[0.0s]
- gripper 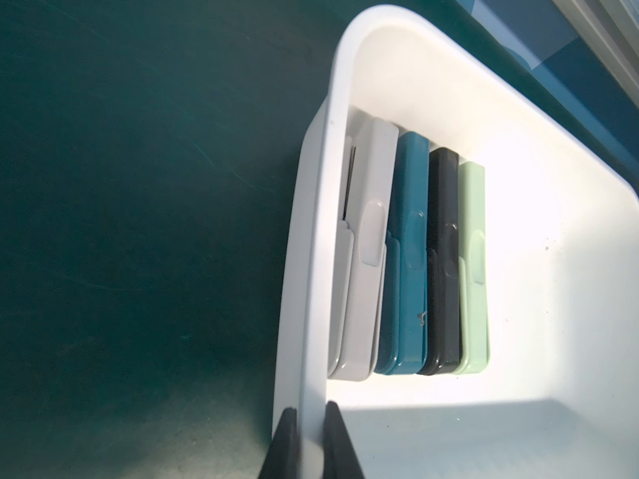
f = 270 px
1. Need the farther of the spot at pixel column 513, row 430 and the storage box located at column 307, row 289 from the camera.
the spot at pixel column 513, row 430
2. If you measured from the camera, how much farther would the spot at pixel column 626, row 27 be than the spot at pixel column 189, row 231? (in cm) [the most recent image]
10.5 cm
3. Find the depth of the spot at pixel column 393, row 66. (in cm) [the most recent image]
13.1 cm
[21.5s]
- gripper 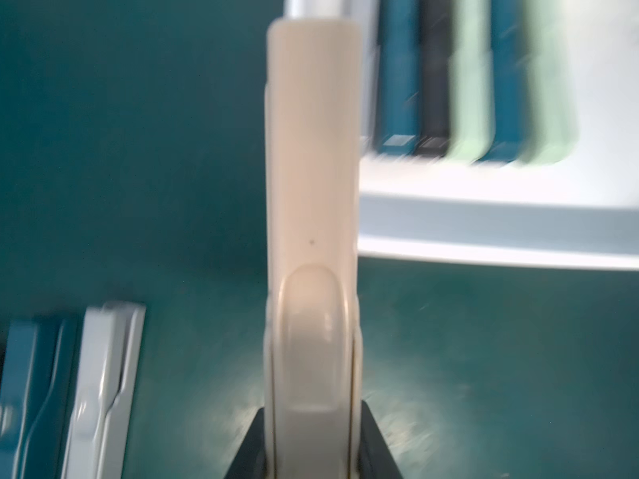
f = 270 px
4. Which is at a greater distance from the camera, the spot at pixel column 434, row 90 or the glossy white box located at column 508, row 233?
the glossy white box located at column 508, row 233
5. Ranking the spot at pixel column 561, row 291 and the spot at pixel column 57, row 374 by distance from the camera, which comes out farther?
the spot at pixel column 561, row 291
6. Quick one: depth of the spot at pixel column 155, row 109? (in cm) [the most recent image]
22.1 cm
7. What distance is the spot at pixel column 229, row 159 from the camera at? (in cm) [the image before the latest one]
15.3 cm
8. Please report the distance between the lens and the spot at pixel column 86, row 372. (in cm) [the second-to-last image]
11.1 cm
